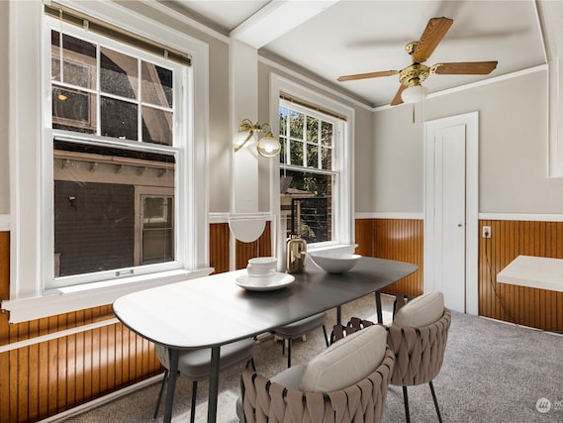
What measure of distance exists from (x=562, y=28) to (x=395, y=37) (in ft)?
3.67

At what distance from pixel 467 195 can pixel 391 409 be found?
2549mm

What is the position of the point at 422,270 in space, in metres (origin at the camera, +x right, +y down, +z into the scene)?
(1.78, 0.75, 3.86)

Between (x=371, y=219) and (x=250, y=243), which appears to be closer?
(x=250, y=243)

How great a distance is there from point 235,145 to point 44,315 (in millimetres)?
1689

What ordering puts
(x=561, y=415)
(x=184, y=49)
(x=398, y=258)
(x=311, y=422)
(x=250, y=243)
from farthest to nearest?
(x=398, y=258) > (x=250, y=243) > (x=184, y=49) > (x=561, y=415) > (x=311, y=422)

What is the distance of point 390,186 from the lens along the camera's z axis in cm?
419

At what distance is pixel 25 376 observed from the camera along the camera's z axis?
1.73m

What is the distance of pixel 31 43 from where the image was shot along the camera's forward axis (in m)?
1.74

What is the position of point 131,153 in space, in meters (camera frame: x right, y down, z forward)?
(-1.05, -0.41, 2.23)

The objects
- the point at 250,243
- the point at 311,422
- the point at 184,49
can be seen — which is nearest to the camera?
the point at 311,422

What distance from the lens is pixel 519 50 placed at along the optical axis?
107 inches

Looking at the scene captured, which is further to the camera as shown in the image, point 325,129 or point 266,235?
point 325,129

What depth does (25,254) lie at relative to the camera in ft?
5.68

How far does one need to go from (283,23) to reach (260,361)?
261cm

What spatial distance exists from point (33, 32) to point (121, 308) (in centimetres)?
160

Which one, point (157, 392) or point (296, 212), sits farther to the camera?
point (296, 212)

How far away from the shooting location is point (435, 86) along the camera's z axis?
3.56 metres

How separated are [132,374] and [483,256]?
352 cm

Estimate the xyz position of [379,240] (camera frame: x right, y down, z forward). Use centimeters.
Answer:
(138, 40, 431)

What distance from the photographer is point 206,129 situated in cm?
248

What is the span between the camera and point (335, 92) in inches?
146

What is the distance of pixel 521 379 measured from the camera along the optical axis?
84.5 inches
